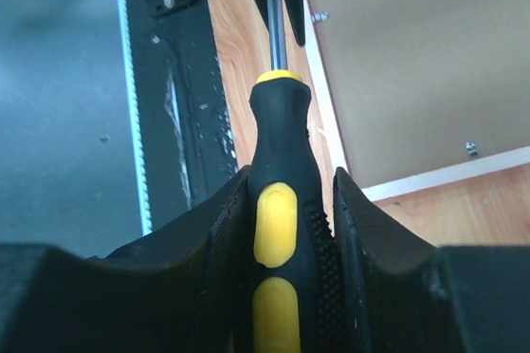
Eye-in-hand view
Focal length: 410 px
Looking at the image, how far left or right of the fingertips is the handle at column 278, row 182 (centimeters)? -> 0.3 cm left
